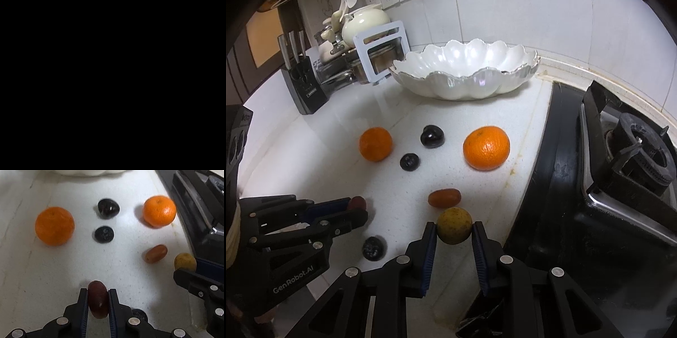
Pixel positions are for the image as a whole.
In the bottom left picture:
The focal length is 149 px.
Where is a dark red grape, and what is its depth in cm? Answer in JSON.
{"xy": [98, 300], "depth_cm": 11.0}
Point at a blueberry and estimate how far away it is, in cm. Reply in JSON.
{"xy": [104, 234], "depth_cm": 16.7}
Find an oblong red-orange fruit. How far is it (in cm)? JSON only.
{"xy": [155, 253], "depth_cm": 15.8}
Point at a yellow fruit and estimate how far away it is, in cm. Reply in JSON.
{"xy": [184, 261], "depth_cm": 13.3}
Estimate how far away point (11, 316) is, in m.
0.123
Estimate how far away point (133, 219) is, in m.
0.199
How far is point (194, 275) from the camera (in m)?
0.113
